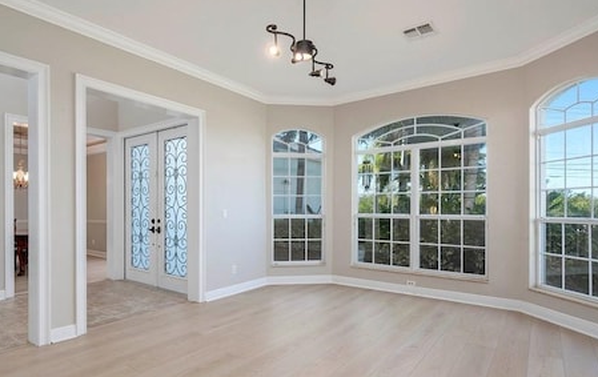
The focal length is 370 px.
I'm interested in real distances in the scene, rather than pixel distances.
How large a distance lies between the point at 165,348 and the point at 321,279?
10.4 ft

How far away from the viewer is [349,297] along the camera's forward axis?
16.3 feet

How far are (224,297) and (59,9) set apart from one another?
3.67 m

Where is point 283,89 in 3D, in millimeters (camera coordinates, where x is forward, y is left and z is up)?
(5512, 260, 1463)

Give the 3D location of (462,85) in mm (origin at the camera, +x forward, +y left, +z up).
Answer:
(4946, -2091, 1315)

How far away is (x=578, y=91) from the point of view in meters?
4.06

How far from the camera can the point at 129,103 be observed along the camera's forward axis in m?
4.01

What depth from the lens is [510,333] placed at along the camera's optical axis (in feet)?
12.2

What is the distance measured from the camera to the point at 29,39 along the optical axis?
3.04 meters

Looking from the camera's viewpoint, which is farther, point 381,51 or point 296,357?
point 381,51

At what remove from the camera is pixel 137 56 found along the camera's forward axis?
3.91 metres

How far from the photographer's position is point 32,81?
3.10 m

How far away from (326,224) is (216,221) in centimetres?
189

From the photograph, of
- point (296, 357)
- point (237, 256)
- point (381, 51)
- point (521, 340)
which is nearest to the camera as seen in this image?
point (296, 357)

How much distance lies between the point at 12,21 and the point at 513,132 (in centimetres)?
525

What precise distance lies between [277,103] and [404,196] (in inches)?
94.7

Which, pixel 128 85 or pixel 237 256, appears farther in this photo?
pixel 237 256

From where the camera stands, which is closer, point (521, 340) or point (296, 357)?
point (296, 357)

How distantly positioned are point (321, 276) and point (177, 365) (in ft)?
11.1

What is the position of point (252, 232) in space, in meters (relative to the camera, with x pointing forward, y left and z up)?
(5.49, 0.72, -0.67)

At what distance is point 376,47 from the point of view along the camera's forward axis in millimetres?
4133

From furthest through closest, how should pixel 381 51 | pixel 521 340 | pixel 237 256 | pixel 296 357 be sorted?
pixel 237 256
pixel 381 51
pixel 521 340
pixel 296 357

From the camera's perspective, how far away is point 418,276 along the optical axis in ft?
17.1
